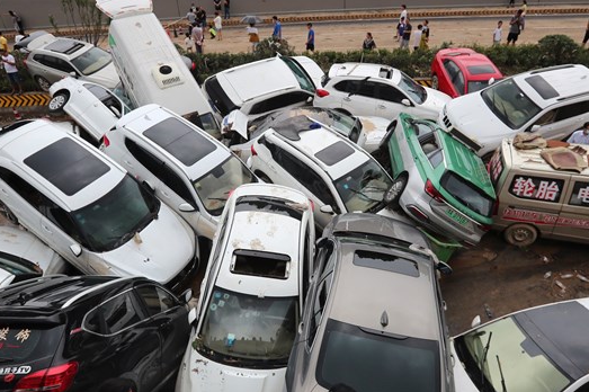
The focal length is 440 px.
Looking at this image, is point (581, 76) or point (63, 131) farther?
point (581, 76)

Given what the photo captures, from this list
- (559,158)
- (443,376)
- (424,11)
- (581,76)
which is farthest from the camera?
(424,11)

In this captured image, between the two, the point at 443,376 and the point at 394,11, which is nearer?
the point at 443,376

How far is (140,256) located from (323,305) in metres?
3.53

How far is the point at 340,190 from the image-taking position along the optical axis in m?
7.62

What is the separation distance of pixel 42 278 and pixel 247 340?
2.86 metres

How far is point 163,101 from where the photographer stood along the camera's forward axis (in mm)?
10400

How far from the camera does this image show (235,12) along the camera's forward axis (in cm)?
2470

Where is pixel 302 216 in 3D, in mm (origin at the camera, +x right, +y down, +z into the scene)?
(123, 321, 6582)

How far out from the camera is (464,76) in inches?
464

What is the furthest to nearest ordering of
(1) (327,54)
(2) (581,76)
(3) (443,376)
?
(1) (327,54), (2) (581,76), (3) (443,376)

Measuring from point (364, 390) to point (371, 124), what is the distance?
785 centimetres

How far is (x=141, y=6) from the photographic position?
11.7 m

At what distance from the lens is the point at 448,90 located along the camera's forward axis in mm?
12323

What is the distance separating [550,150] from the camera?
25.3ft

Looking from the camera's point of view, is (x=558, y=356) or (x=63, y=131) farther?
(x=63, y=131)

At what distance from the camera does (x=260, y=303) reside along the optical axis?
5.41 m

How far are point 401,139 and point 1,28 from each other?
2420cm

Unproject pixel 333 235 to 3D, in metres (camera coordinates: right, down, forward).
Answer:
(0.56, 0.57, 6.13)

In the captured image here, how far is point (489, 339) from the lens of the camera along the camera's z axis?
5084mm

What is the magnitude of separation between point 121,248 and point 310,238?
120 inches

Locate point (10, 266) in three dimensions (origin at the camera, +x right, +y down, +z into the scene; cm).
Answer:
(-407, 102, 628)

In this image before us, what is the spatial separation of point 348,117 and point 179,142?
3976 mm
